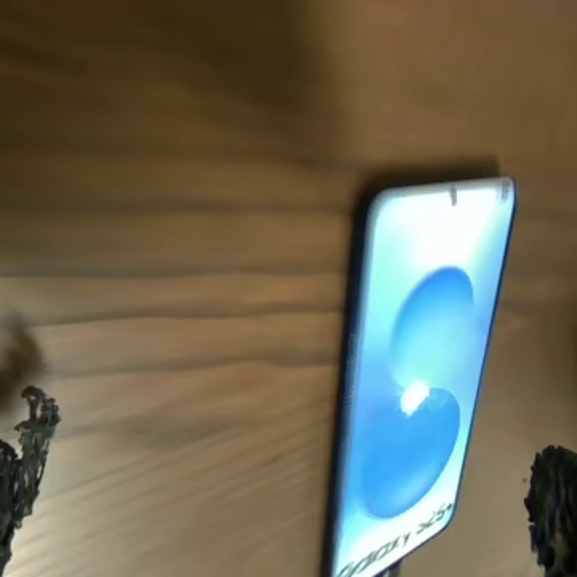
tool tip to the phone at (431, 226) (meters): 0.100
